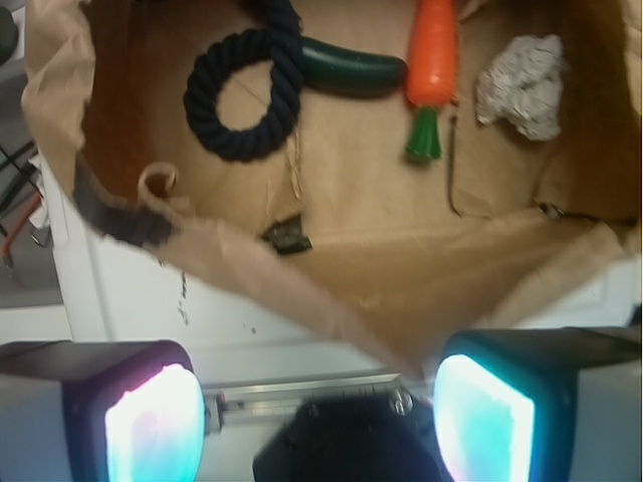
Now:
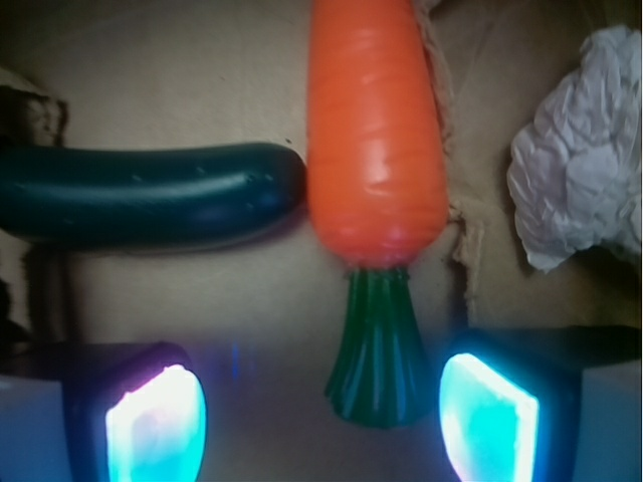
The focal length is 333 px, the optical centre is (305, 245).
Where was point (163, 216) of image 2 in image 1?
[361, 74]
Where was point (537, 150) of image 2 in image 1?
[487, 76]
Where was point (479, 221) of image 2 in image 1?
[464, 103]
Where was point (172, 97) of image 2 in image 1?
[349, 32]
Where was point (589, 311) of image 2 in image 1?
[500, 147]
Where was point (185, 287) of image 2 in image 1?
[345, 112]
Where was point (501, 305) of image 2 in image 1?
[467, 137]
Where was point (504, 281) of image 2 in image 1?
[469, 129]
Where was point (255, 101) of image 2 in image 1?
[384, 41]
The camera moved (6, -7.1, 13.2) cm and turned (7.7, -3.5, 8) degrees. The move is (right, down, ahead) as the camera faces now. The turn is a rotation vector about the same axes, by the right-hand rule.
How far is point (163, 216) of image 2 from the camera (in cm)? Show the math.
In image 1: (361, 74)
Lens distortion: small
With the camera's turn undone = (361, 74) rotated by (-7.7, 3.5, -8) degrees = (358, 119)
Parallax in x = 358 − 163 = 195 px
Pixels from centre = 358 − 305 = 53 px
Depth = (focal length × move right − pixels from centre × move ahead) ÷ parallax = (333 × 6 − 53 × 13.2) ÷ 195 = (1998 − 699.6) ÷ 195 = 1298.4 ÷ 195 = 6.7 cm
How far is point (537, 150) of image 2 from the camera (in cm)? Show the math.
In image 1: (487, 76)
Lens distortion: too large to triangulate
Estimated depth ≈ 6.4 cm
